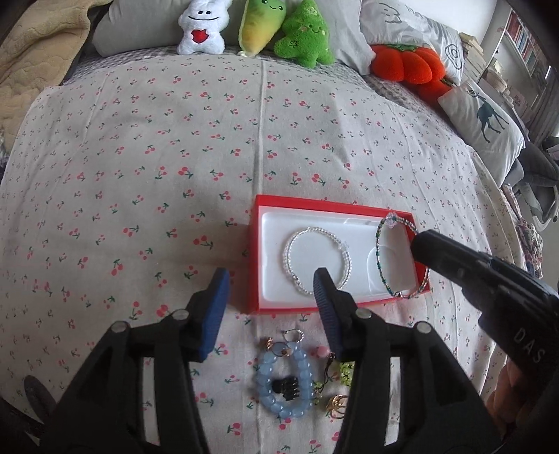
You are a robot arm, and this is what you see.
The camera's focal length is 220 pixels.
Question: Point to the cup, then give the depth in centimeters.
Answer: cup not visible

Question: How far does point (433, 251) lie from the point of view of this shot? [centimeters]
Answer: around 9.2 centimeters

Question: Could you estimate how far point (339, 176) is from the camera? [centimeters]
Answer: around 25.9 centimeters

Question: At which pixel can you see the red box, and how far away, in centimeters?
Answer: (256, 251), 15.5 centimeters

